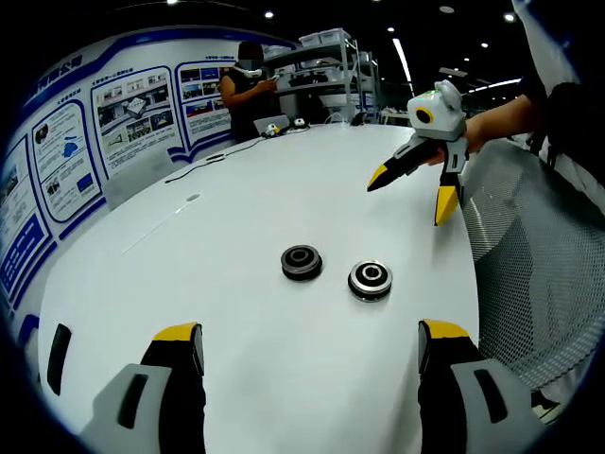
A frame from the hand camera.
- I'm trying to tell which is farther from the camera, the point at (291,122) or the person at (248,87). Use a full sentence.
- Between the point at (291,122) and the person at (248,87), the greater distance from the camera belongs to the point at (291,122).
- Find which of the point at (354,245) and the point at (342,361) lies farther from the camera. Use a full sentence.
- From the camera's viewpoint, the farther of the point at (354,245) and the point at (342,361) is the point at (354,245).
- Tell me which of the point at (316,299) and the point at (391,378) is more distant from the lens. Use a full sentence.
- Comparing the point at (391,378) and the point at (316,299), the more distant object is the point at (316,299).
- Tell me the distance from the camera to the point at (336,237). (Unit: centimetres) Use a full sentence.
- The camera sees the point at (336,237) at a depth of 26.4 centimetres.
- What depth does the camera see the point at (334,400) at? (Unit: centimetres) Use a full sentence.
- The point at (334,400) lies at roughly 10.7 centimetres from the camera.
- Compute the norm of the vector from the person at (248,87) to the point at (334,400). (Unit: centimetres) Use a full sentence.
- The direct distance between the person at (248,87) and the point at (334,400) works out to 181.6 centimetres.
